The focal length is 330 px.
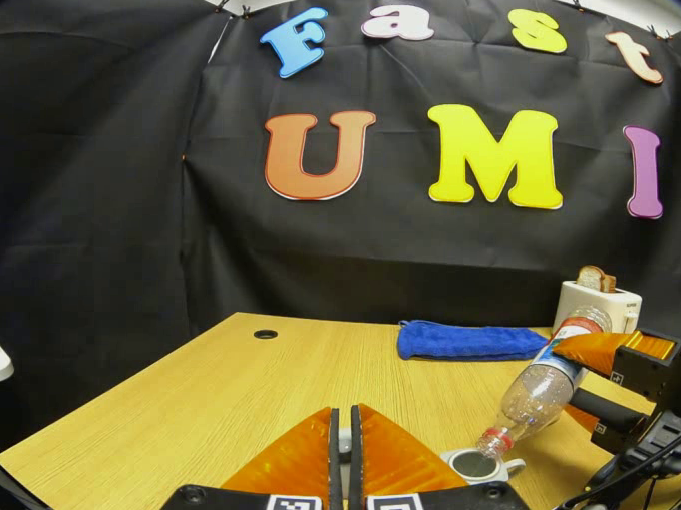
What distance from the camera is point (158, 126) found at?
0.73m

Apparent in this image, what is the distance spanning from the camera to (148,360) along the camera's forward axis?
0.72 m

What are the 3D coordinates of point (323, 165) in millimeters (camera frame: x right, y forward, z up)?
(-44, 795, 261)

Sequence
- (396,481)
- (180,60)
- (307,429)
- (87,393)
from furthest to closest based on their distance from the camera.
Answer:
1. (180,60)
2. (87,393)
3. (307,429)
4. (396,481)

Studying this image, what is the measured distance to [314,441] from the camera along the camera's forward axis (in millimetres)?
105

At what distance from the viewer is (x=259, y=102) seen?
2.756ft

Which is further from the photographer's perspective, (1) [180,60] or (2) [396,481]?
(1) [180,60]

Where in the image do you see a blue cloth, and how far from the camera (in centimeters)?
(469, 340), 56.5 centimeters

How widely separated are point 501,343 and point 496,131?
0.56m

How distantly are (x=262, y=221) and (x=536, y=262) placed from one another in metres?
0.69

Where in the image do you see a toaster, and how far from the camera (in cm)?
(607, 302), 43.9 cm

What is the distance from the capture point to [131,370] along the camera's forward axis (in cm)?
67.6

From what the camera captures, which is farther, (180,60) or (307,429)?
(180,60)

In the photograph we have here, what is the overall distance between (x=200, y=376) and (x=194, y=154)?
707mm

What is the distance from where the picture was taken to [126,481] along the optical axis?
0.17 m

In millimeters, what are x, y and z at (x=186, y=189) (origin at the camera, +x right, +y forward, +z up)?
(-443, 833, 220)

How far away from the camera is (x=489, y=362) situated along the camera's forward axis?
518 millimetres

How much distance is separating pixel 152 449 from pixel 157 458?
0.02 m

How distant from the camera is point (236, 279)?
33.84 inches
